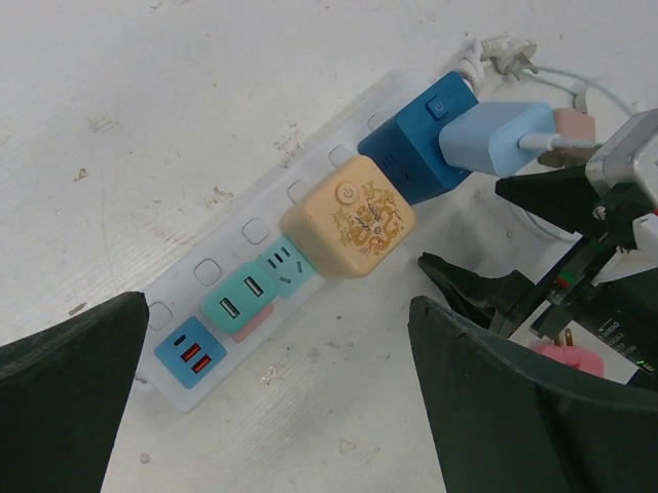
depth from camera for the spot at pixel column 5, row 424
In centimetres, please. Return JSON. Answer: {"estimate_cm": 7.2}
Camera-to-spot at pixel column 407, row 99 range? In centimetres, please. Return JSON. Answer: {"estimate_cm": 34.5}
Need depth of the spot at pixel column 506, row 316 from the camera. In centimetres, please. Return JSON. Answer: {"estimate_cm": 23.3}
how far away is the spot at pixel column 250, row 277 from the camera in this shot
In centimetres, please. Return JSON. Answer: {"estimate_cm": 25.0}
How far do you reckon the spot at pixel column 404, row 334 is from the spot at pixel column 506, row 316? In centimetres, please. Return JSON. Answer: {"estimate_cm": 13.2}
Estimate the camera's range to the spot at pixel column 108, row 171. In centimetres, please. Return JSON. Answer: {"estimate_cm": 30.0}
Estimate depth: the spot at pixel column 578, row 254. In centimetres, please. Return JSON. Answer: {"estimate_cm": 23.3}
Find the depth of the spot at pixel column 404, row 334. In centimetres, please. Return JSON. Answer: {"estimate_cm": 35.7}
